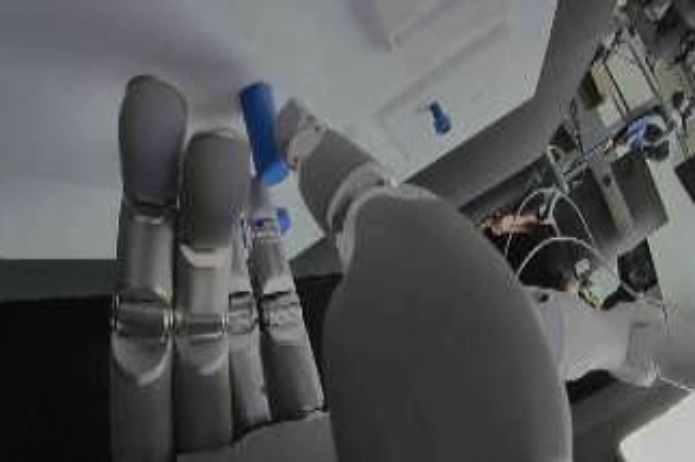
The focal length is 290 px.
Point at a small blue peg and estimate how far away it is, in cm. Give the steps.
Position in the image: (262, 130)
Opposite edges: (253, 85), (275, 182)
Span in pixels = √((275 - 253)² + (182 - 85)²) = 99 px
Real span ≈ 4.2 cm
Depth = focal length · real span / span in pixels = 290 · 4.2 / 99 = 12.3 cm
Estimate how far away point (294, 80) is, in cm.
14.9
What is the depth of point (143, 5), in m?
0.080
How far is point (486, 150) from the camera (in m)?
0.389
